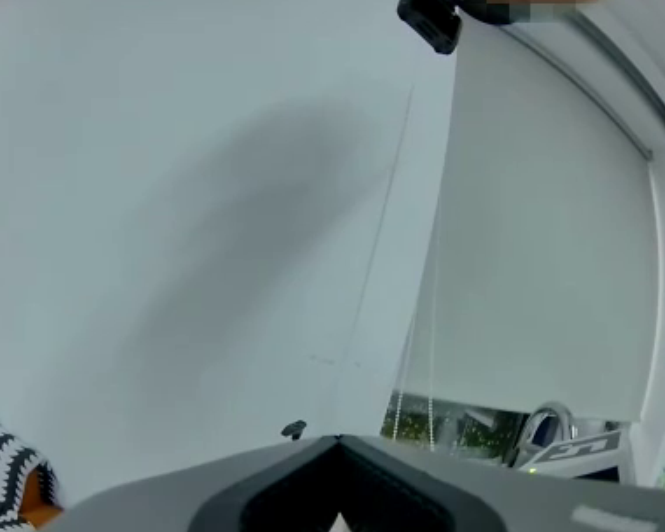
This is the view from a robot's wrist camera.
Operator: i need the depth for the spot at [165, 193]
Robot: around 40 centimetres
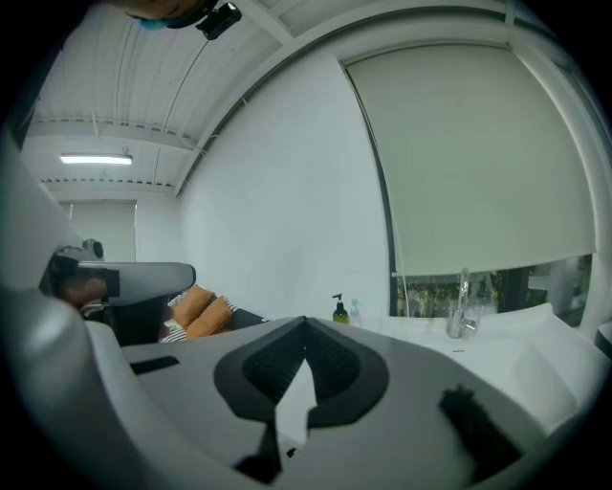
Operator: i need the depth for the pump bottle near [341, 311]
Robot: around 48 centimetres
